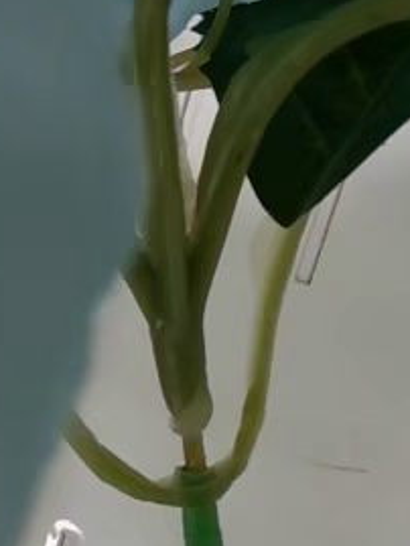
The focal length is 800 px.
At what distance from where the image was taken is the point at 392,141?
9.37 inches

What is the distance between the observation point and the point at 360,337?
24.1 centimetres

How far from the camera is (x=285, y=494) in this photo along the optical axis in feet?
0.81

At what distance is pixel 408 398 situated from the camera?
0.784 feet

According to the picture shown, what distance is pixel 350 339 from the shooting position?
242 mm

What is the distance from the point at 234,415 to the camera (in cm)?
25.2

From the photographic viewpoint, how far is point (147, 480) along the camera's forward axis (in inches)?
10.15
